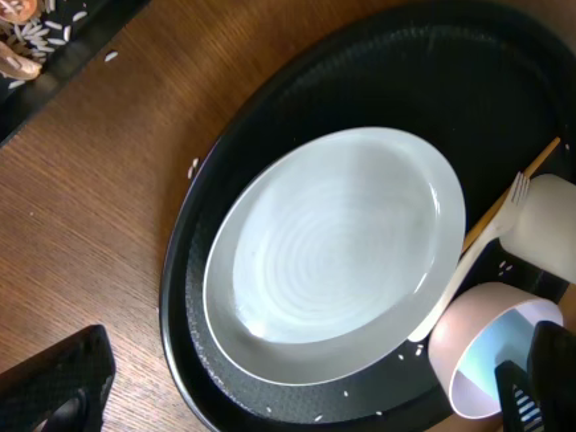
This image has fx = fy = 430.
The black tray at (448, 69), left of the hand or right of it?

right

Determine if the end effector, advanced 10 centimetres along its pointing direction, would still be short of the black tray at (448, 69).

yep

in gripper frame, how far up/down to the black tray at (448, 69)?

up: 2.3 centimetres

